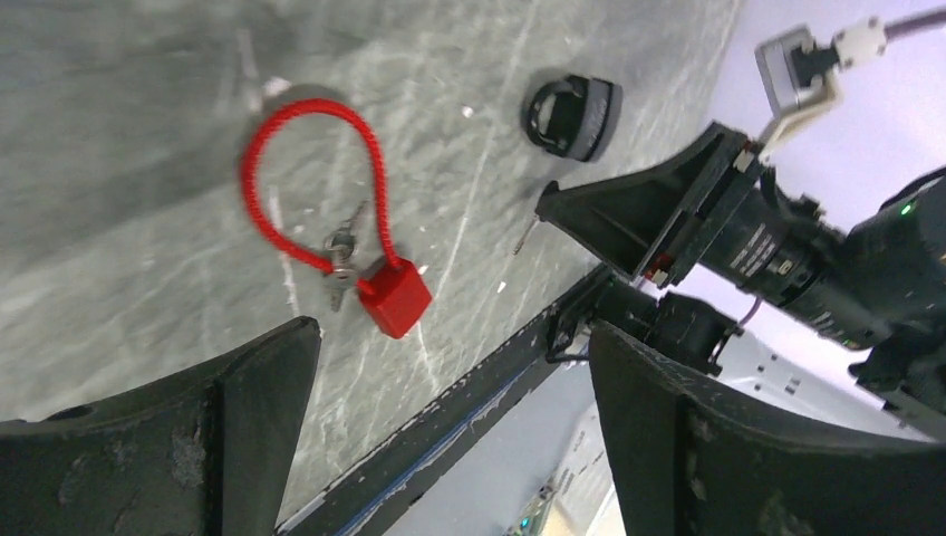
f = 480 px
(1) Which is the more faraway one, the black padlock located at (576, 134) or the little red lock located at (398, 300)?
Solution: The black padlock
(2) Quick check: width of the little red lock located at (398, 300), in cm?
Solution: Approximately 3.4 cm
